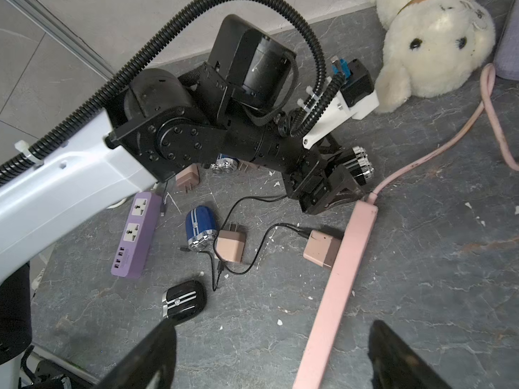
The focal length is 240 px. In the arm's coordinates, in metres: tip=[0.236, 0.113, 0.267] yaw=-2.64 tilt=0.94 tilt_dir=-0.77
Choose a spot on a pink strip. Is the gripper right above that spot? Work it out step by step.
Pink strip: pixel (360, 226)
Where the gripper would land: (344, 315)
Error right in the image ~ 0.030 m
Error up in the image ~ 0.096 m
Image right, in the arm's axes = (cos(yaw), sin(yaw)) = (cos(-2.64), sin(-2.64)) = (-0.877, -0.481)
Image up, in the arm's axes = (-sin(yaw), cos(yaw)) = (0.481, -0.877)
Move = error right * image right + error up * image up = 0.030 * (-0.877, -0.481) + 0.096 * (0.481, -0.877) = (0.020, -0.099) m
Goal = tip + move = (0.236, 0.113) + (0.020, -0.099) = (0.256, 0.014) m
Distance to move = sqrt(0.020**2 + (-0.099)**2) = 0.101 m
Lined up (within 0.02 m)? 0.101 >= 0.02, so no
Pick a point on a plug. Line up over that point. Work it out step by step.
Plug: pixel (322, 248)
Where the gripper would land: (344, 315)
Error right in the image ~ -0.023 m
Error up in the image ~ 0.077 m
Image right, in the arm's axes = (cos(yaw), sin(yaw)) = (cos(-2.64), sin(-2.64)) = (-0.877, -0.481)
Image up, in the arm's axes = (-sin(yaw), cos(yaw)) = (0.481, -0.877)
Move = error right * image right + error up * image up = -0.023 * (-0.877, -0.481) + 0.077 * (0.481, -0.877) = (0.057, -0.056) m
Goal = tip + move = (0.236, 0.113) + (0.057, -0.056) = (0.293, 0.057) m
Distance to move = sqrt(0.057**2 + (-0.056)**2) = 0.080 m
Already lined up (within 0.02 m)? 0.080 >= 0.02, so no
